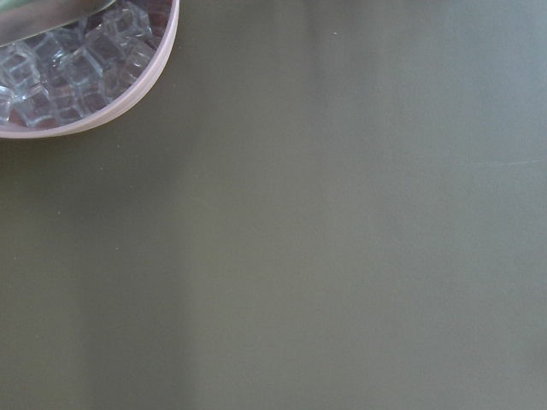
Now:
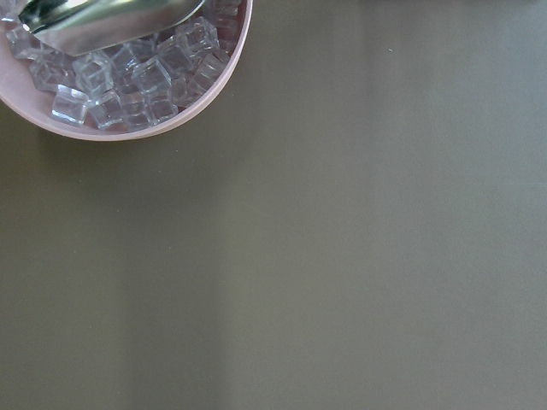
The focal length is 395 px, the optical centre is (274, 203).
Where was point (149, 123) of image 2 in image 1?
[82, 117]
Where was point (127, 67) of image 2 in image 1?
[54, 59]
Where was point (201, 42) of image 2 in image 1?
[130, 28]
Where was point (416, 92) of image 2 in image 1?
[363, 75]
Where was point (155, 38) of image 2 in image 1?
[82, 26]
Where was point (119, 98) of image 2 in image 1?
[47, 92]
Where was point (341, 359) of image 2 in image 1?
[301, 350]
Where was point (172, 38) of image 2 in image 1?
[100, 25]
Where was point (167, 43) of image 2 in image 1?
[96, 31]
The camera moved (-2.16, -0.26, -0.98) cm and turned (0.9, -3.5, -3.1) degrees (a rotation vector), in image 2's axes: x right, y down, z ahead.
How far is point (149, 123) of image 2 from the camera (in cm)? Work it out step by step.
Same point in image 1: (82, 117)
Lens distortion: small
With the camera's turn undone = (82, 117) rotated by (-0.9, 3.5, 3.1) degrees = (116, 116)
Shift in x = 116 - 149 = -33 px
Pixels from centre = 116 - 274 = -158 px
Depth = (focal length · move right - pixels from centre · move ahead) / shift = (395 · (-2.16) - (-158) · (-0.98)) / (-33) = (-853.2 - 154.84) / (-33) = -1008.04 / (-33) = 30.5 cm
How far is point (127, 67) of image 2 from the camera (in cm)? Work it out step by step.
Same point in image 1: (54, 59)
Lens distortion: small
With the camera's turn undone = (54, 59) rotated by (-0.9, 3.5, 3.1) degrees = (93, 60)
Shift in x = 93 - 127 = -34 px
Pixels from centre = 93 - 274 = -181 px
Depth = (focal length · move right - pixels from centre · move ahead) / shift = (395 · (-2.16) - (-181) · (-0.98)) / (-34) = (-853.2 - 177.38) / (-34) = -1030.58 / (-34) = 30.3 cm
